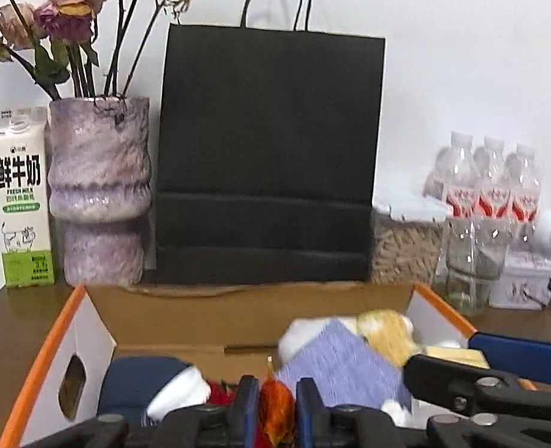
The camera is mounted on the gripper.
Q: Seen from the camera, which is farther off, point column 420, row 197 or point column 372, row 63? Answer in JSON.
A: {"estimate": "point column 420, row 197"}
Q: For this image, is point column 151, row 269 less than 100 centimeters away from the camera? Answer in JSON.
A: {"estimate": true}
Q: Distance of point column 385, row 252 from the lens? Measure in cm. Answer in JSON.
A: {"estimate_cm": 55.5}
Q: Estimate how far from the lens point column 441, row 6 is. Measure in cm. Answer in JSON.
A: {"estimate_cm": 57.9}
